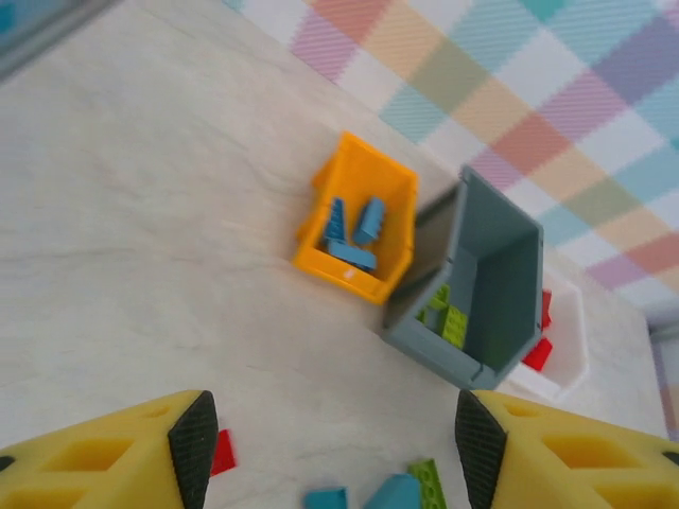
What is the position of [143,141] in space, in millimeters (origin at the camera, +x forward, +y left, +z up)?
(456, 209, 126)

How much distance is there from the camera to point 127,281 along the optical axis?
388 mm

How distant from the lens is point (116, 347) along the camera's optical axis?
1.182 ft

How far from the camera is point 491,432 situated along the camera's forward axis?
0.074 metres

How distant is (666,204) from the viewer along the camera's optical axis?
675 millimetres

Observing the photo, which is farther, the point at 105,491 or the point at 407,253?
the point at 407,253

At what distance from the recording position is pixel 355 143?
0.514 meters

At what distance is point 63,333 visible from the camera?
13.55 inches

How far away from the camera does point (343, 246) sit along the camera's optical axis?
0.493m

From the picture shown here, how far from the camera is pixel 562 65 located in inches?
22.02

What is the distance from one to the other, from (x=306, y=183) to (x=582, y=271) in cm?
61.7

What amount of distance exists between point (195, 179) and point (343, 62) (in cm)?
32.2

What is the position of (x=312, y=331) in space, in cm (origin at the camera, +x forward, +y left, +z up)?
(46.5, 2.3, -8.4)

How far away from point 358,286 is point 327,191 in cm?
11.4

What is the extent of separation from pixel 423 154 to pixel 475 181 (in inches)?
7.17

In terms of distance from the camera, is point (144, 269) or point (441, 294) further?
point (441, 294)

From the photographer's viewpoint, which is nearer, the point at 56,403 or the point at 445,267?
the point at 56,403

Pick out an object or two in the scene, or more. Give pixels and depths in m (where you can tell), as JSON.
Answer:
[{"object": "lime brick", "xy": [430, 483], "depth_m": 0.450}, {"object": "orange-yellow bin", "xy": [355, 217], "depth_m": 0.565}, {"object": "grey-blue bin", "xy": [477, 287], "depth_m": 0.633}, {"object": "white tray", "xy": [562, 339], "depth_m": 0.618}, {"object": "red brick", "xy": [224, 451]}]
